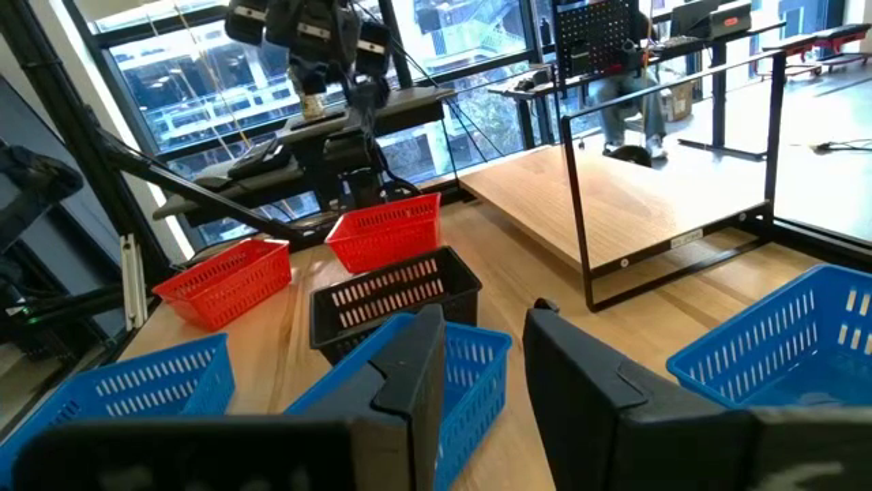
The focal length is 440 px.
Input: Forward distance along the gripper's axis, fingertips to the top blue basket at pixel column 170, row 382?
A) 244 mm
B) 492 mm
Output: A) 244 mm
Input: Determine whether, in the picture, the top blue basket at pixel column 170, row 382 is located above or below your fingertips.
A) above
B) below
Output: B) below
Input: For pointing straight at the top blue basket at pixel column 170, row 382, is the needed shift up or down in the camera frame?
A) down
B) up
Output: A) down
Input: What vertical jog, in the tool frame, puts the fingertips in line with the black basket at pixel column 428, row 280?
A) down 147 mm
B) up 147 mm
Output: A) down 147 mm
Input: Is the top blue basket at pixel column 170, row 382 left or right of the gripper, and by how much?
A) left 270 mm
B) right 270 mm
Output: A) left 270 mm
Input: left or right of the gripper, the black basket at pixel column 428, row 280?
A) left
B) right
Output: A) left
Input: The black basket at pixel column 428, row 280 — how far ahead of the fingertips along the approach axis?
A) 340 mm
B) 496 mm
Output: A) 340 mm
